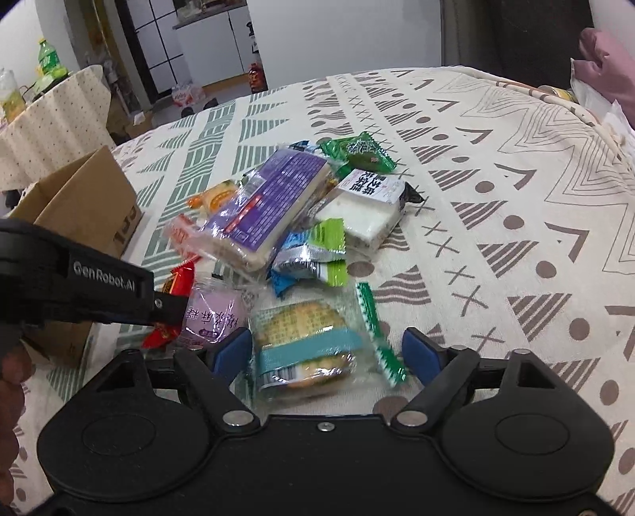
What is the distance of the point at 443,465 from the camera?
0.136 feet

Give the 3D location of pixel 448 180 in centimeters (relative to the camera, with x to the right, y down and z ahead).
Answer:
(10.5, -6.9, 23.3)

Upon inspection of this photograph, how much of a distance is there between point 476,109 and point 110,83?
322.7cm

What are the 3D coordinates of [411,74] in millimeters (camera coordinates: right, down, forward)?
(147, -322, 422)

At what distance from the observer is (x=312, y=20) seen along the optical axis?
1027 mm

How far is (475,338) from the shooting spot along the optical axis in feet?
0.460

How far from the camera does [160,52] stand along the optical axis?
213.1 centimetres

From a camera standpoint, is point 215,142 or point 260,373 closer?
point 260,373

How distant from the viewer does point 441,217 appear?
0.681ft

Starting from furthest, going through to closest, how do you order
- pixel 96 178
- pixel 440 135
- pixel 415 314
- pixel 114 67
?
pixel 114 67
pixel 440 135
pixel 96 178
pixel 415 314

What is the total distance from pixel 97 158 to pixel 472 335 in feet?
1.090

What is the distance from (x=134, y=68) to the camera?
2.154 meters

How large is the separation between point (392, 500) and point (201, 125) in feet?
1.802

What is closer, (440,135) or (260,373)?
(260,373)

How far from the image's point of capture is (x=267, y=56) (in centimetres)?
114.8

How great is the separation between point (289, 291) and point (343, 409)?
0.271 feet

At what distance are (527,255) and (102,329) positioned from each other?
327 mm

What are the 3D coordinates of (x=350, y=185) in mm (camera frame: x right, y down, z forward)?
(18, -55, 212)

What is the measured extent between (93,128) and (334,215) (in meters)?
0.975

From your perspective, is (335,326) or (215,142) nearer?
(335,326)

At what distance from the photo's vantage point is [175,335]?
15.6 cm

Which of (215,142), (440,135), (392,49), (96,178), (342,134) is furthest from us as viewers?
(392,49)

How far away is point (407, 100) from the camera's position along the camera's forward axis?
0.348m
